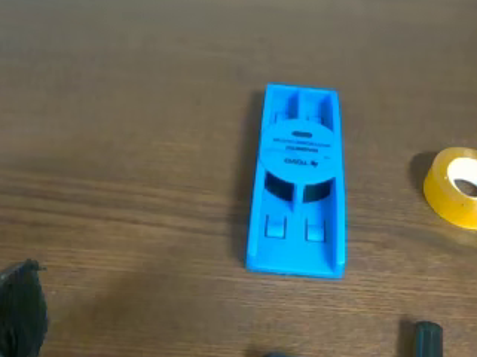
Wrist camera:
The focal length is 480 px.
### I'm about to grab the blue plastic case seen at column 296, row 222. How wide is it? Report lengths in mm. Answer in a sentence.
It's about 51 millimetres across.

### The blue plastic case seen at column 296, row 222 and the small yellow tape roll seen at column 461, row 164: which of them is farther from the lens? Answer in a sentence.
The small yellow tape roll is the farther one.

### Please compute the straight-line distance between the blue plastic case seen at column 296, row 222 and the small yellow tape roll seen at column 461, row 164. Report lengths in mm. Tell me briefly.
approx 121 millimetres

